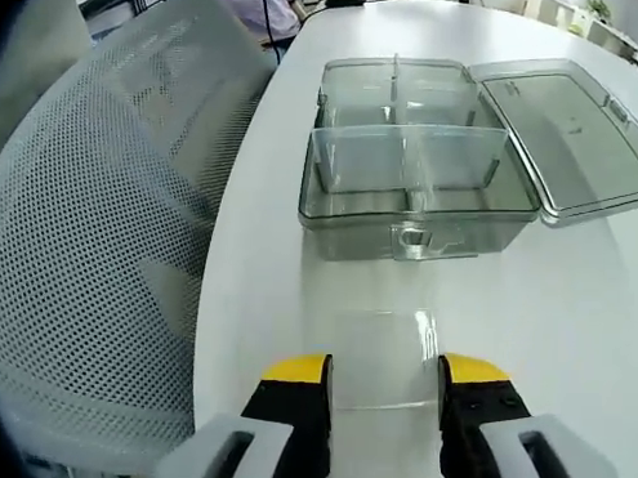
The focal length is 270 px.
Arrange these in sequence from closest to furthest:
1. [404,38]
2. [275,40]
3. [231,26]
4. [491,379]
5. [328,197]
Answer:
[491,379] < [328,197] < [231,26] < [404,38] < [275,40]

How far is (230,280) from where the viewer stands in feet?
0.536

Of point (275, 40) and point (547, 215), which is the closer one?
point (547, 215)

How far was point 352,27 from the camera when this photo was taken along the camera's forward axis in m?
0.366

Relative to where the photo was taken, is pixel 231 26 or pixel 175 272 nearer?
pixel 175 272

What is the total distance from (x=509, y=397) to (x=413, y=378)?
64 millimetres

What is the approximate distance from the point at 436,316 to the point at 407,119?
0.461 ft

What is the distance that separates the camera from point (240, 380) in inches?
5.20

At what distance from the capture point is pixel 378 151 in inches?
5.65

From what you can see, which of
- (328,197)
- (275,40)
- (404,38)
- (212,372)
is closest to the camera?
(212,372)

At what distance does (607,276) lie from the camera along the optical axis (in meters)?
0.107

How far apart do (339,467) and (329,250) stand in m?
0.117

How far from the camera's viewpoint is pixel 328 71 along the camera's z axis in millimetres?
189

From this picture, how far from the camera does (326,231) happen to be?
116 mm

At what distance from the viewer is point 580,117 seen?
0.371 ft

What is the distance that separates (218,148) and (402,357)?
0.776 feet

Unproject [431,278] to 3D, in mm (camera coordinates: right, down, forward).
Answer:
(61, 23, 140)

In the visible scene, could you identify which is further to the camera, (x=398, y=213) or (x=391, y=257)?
(x=391, y=257)

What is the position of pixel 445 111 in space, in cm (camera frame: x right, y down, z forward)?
(8.8, -9.4, 16.6)

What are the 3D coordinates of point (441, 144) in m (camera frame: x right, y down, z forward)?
(0.066, -0.053, 0.132)

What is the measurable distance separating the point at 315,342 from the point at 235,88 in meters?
0.279

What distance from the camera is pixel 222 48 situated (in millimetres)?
248

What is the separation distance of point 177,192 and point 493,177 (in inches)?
9.27
